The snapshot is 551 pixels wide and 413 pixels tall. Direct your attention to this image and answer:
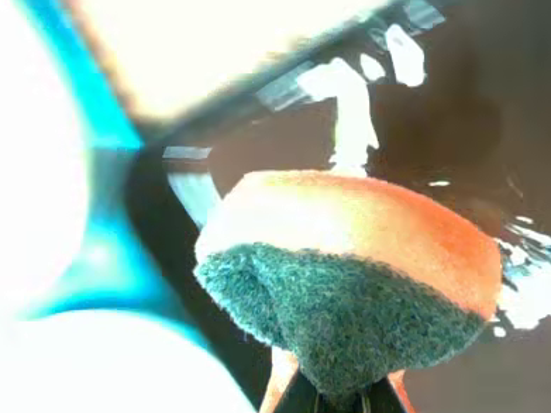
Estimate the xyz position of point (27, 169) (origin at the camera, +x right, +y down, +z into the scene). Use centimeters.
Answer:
(-11.1, -1.7, 22.5)

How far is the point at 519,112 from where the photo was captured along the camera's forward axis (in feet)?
0.49

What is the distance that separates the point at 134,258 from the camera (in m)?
0.23

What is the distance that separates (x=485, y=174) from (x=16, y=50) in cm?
19.5

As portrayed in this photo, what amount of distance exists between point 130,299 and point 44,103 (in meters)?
0.10

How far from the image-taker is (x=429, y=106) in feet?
0.53

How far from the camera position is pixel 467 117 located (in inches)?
6.19

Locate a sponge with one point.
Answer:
(343, 278)

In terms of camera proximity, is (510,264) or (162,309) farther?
(162,309)

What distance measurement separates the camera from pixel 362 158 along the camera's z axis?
0.575 ft

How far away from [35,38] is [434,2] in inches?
6.17

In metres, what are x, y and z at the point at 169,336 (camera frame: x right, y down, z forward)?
(-0.051, 0.064, 0.233)

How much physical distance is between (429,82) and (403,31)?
0.02 meters

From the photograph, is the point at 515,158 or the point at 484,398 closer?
the point at 515,158

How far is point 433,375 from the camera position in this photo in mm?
199

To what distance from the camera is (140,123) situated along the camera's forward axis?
0.20 metres

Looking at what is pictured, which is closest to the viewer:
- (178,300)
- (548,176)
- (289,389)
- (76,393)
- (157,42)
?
(289,389)

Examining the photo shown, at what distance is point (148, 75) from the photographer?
0.635ft
